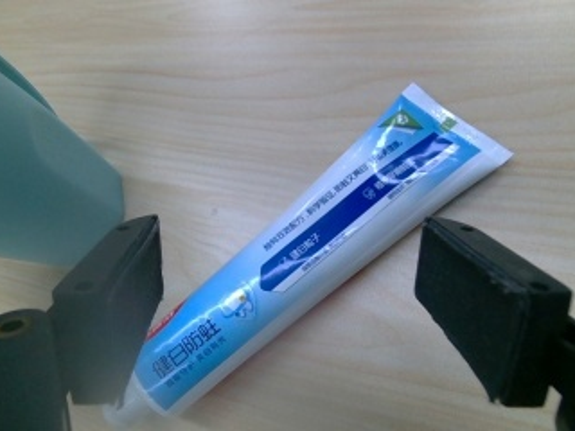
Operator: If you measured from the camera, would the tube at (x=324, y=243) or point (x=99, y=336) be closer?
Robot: point (x=99, y=336)
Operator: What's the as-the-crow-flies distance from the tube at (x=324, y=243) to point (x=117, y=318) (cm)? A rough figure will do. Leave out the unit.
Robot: 11
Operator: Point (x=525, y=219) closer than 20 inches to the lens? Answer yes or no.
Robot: yes
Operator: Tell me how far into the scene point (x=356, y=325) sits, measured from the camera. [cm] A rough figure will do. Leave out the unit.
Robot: 18
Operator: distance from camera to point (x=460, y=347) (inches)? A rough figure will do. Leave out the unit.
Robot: 3
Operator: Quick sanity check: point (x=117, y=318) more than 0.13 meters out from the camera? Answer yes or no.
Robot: no
